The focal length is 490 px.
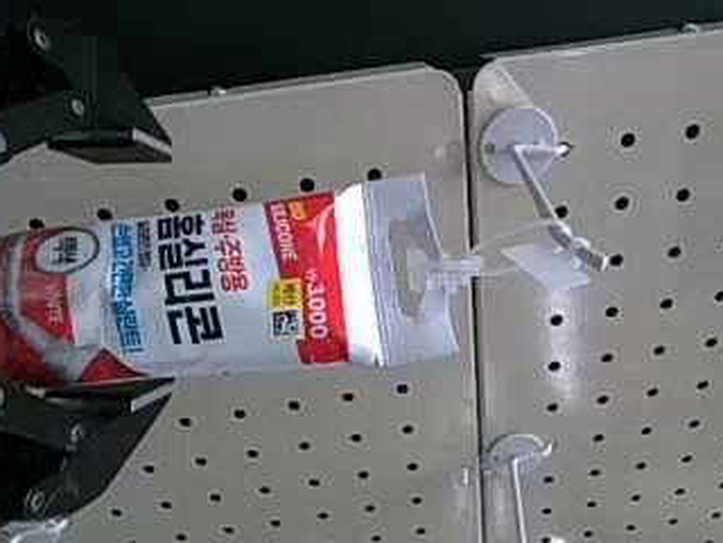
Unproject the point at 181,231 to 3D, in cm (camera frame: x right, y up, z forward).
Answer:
(-4.5, 1.0, 12.5)

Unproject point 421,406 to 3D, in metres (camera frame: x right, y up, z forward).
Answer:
(0.033, -0.074, 0.267)

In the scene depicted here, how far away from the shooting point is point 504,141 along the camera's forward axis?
0.667 feet

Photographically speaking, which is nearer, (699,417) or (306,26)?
(306,26)

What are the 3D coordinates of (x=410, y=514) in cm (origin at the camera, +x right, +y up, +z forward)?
(3.1, -15.2, 30.3)

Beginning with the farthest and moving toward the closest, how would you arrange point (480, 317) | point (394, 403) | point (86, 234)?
point (394, 403) > point (480, 317) > point (86, 234)

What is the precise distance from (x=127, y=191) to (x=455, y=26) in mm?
159

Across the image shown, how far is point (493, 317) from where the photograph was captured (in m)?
0.245

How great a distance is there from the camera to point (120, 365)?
124 mm

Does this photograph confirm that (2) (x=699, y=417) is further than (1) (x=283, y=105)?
Yes

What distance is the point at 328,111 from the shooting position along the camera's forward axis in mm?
199

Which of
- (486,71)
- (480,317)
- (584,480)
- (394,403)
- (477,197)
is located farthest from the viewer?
(584,480)

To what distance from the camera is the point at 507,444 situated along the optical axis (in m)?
0.279

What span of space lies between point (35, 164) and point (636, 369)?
1.011 ft

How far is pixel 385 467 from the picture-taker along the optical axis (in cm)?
28.5

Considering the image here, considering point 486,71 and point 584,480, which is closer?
point 486,71

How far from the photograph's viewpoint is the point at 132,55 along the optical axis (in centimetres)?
21.7

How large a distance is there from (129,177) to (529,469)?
26.4cm

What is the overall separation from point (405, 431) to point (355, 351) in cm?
17.5

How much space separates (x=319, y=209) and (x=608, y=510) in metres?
0.306

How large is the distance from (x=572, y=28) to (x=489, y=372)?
171 mm

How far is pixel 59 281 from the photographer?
0.120 m

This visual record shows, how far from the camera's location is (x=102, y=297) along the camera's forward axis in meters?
0.120
